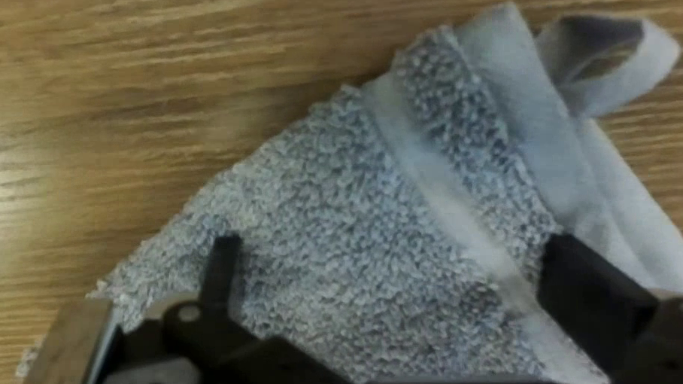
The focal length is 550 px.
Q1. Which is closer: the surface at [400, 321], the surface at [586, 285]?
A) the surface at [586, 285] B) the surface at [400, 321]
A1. A)

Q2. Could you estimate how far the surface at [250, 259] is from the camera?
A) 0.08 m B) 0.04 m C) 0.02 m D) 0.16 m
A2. D)

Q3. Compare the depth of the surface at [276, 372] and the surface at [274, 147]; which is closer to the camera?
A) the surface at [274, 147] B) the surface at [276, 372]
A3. B)

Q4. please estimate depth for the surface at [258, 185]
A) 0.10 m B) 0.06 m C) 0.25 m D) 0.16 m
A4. D)

